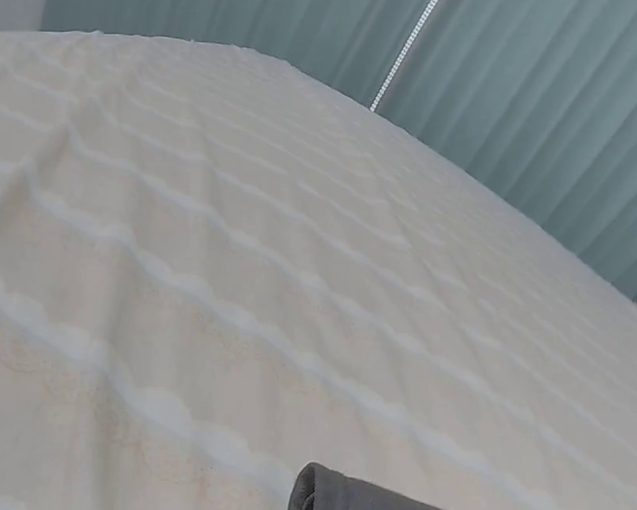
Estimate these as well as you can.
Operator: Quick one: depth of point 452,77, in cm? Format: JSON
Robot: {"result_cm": 142.3}
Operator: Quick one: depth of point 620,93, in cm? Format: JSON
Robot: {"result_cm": 125.8}
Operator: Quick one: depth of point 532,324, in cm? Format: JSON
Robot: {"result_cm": 44.7}
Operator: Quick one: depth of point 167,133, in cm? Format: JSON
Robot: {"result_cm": 39.9}
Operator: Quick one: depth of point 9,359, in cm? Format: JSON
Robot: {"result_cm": 14.4}
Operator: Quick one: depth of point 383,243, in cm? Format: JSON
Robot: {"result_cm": 40.6}
